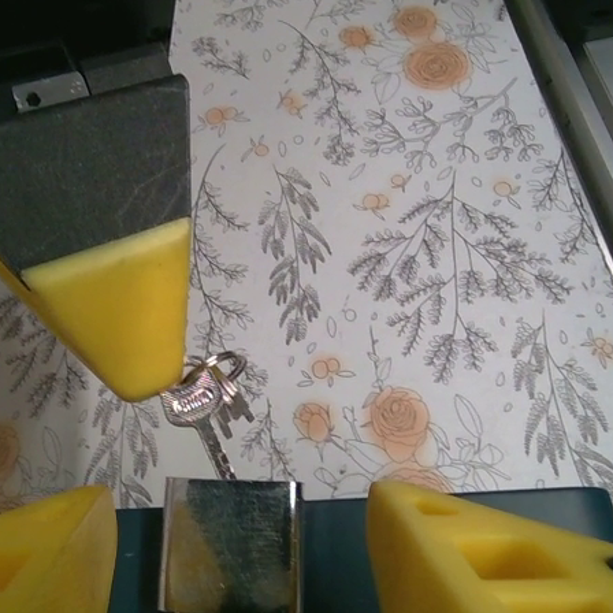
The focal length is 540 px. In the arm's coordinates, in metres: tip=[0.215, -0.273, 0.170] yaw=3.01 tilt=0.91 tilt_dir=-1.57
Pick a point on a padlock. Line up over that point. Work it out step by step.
Padlock: pixel (229, 545)
Spot straight below the gripper: (249, 513)
Gap right in the image ≈ -0.004 m
Gap up in the image ≈ -0.006 m
Image right, in the arm's axes = (cos(yaw), sin(yaw)) = (cos(3.01), sin(3.01)) = (-0.991, 0.131)
Image up, in the arm's axes = (-sin(yaw), cos(yaw)) = (-0.131, -0.991)
Move = gap right × image right + gap up × image up = -0.004 × (-0.991, 0.131) + (-0.006) × (-0.131, -0.991) = (0.005, 0.005) m
New position = tip + move = (0.215, -0.273) + (0.005, 0.005) = (0.220, -0.268) m
Length of the move = √(0.005² + 0.005²) = 0.007 m
Lined up before moving (within 0.02 m)? 0.007 < 0.02, so yes
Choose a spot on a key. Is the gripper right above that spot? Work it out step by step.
Key: pixel (200, 412)
Spot straight below the gripper: (249, 513)
Gap right in the image ≈ -0.013 m
Gap up in the image ≈ 0.023 m
Image right, in the arm's axes = (cos(yaw), sin(yaw)) = (cos(3.01), sin(3.01)) = (-0.991, 0.131)
Image up, in the arm's axes = (-sin(yaw), cos(yaw)) = (-0.131, -0.991)
Move = gap right × image right + gap up × image up = -0.013 × (-0.991, 0.131) + 0.023 × (-0.131, -0.991) = (0.010, -0.024) m
New position = tip + move = (0.215, -0.273) + (0.010, -0.024) = (0.225, -0.297) m
Length of the move = √(0.010² + (-0.024)²) = 0.026 m
Lined up (within 0.02 m)? 0.026 ≥ 0.02, so no
